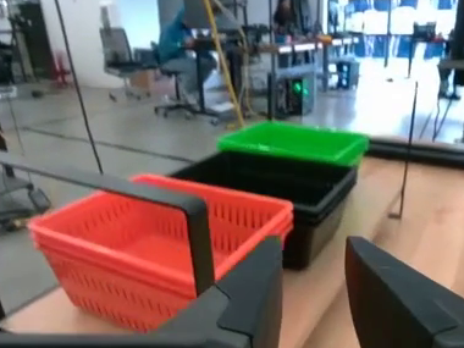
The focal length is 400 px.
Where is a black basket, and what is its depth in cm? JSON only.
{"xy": [314, 184], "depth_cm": 40.8}
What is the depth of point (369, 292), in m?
0.084
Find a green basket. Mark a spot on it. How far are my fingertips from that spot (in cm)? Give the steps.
Where the fingertips would meet: at (314, 259), depth ≈ 11.0 cm
Green basket: at (283, 139), depth ≈ 52.8 cm
Forward = object depth − fingertip depth = 52.8 − 11.0 = 41.8 cm
Right of the fingertips ≈ -0.2 cm
Down from the fingertips ≈ -8.7 cm
Distance = √(forward² + right² + down²) = √(41.8² + (-0.2)² + (-8.7)²) = 42.7 cm
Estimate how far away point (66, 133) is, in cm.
388.5
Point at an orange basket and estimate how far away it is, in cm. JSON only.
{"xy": [123, 235], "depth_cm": 33.1}
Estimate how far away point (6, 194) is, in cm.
262.7
